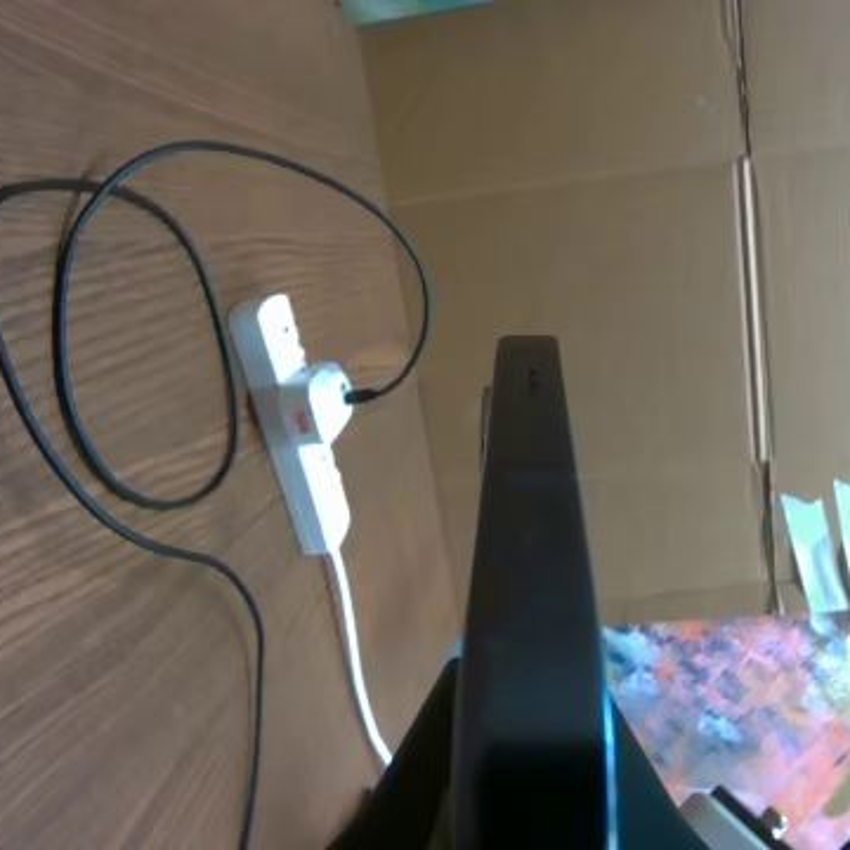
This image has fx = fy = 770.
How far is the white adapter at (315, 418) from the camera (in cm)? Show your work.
Actual size ≈ 6.5 cm
Edge pixels: (265, 435), (351, 407)
Apparent size = sqrt((351 - 265)^2 + (435 - 407)^2) = 90 px
Distance = focal length * actual size / apparent size = 770 * 6.5 / 90 = 55.6 cm
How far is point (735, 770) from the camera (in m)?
1.152
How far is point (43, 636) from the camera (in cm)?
34.3
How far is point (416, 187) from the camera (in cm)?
93.5
